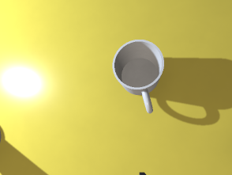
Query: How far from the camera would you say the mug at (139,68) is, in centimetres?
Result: 35.9 centimetres
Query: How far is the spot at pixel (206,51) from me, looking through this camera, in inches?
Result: 13.8 inches
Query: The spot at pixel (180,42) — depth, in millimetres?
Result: 359 millimetres
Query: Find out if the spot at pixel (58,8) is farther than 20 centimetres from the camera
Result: Yes
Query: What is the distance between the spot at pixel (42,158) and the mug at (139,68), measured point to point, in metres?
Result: 0.272 metres
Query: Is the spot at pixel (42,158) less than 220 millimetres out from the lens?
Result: No
